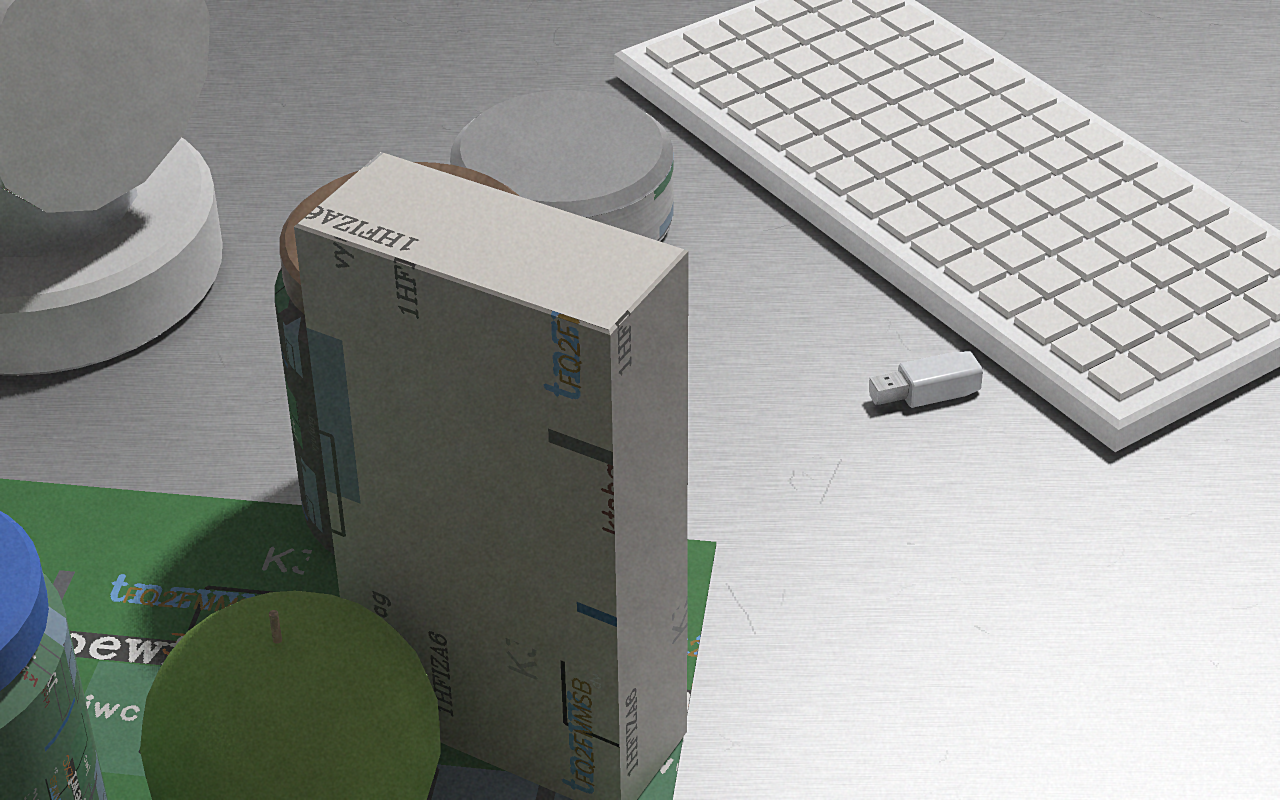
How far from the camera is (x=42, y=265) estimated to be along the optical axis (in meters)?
0.853

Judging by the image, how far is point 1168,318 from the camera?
2.796ft

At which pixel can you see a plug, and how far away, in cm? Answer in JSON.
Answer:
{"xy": [929, 380], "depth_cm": 83.5}

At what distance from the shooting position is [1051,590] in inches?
30.32

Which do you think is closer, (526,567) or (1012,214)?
(526,567)

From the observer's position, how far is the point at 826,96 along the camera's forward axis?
970 mm

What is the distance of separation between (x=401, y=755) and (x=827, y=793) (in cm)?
13.5

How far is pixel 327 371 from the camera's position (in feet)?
2.116

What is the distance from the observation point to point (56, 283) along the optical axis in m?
0.845

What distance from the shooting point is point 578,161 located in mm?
901

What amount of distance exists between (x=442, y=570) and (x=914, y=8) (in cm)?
44.6

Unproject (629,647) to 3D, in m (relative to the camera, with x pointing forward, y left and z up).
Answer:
(0.658, 0.003, -0.068)

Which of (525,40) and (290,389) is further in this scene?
(525,40)

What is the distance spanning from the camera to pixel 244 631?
25.61 inches

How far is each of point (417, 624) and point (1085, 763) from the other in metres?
0.202

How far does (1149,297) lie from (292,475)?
1.021 ft

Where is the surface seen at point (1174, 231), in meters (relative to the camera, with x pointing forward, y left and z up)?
(0.893, -0.199, 0.063)

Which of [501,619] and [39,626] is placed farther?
[501,619]
